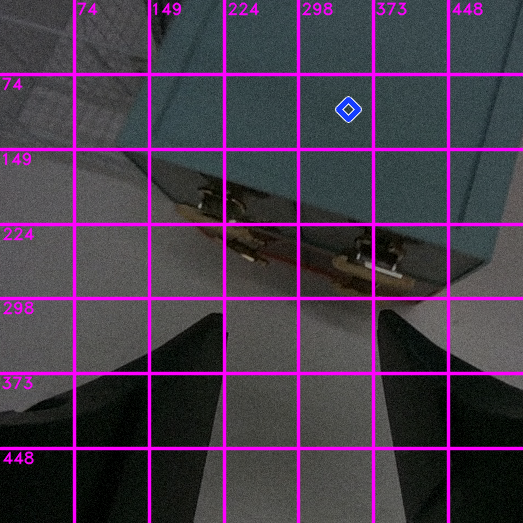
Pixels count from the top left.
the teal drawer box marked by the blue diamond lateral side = right
